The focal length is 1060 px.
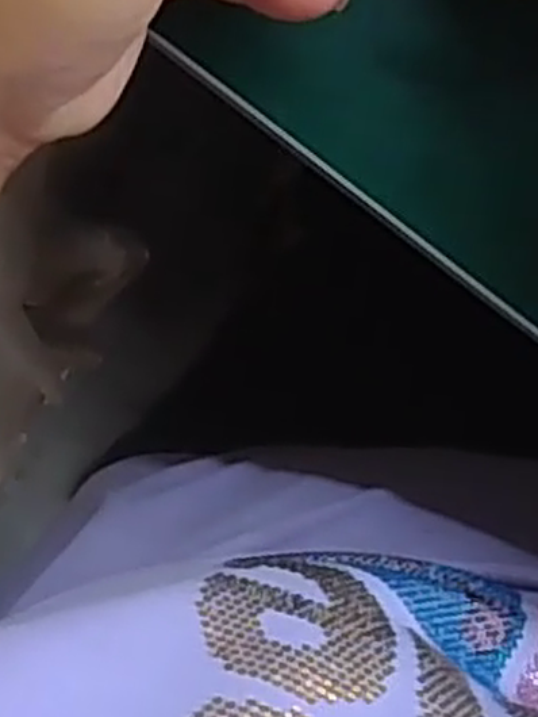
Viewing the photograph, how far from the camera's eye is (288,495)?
387 mm

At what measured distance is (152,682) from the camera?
0.641ft

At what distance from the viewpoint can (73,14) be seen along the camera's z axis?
195 mm

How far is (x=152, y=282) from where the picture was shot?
802mm

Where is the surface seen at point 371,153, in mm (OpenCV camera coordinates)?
(27, -55, 284)

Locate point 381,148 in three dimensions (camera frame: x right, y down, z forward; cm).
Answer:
(3.0, -5.6, 28.5)

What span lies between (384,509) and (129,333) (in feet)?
1.539

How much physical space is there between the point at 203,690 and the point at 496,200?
15.7 cm

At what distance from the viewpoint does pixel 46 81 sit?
0.209m

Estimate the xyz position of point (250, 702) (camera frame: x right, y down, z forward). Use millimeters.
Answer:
(-4, 64, 199)

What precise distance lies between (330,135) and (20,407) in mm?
482

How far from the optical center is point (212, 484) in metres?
0.400

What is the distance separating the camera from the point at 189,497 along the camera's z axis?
397 mm

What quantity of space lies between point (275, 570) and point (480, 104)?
0.136 m

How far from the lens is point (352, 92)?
280mm

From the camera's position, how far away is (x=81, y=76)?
21.2 cm
